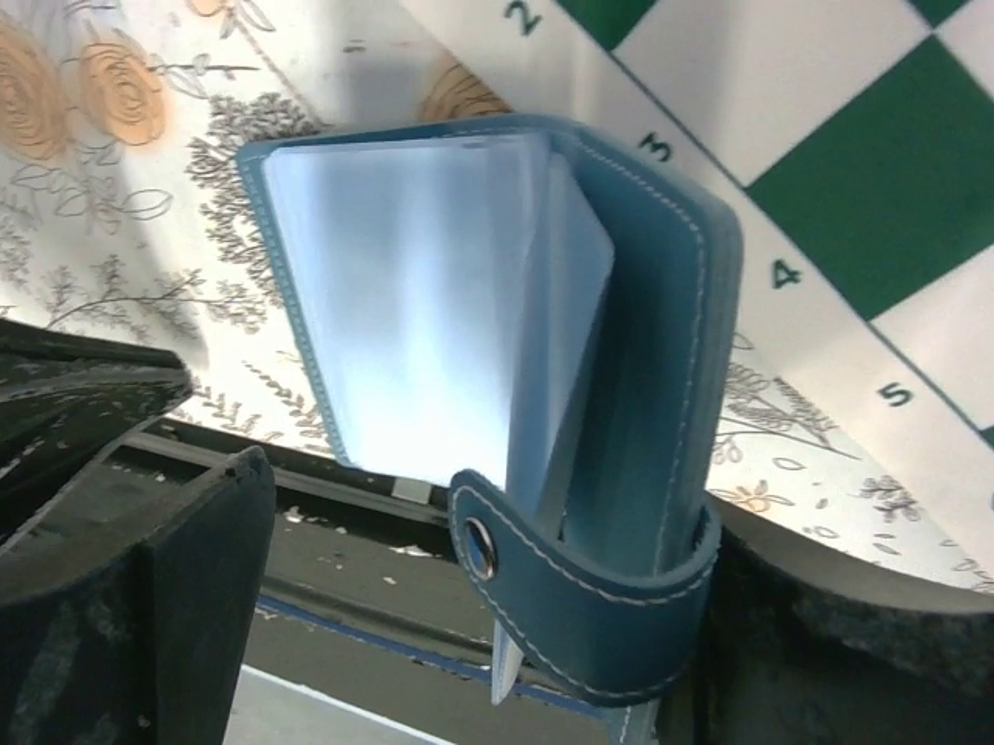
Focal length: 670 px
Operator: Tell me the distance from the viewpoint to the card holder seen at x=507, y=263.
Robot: Its depth is about 14 centimetres.
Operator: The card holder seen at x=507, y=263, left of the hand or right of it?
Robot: I'm going with right.
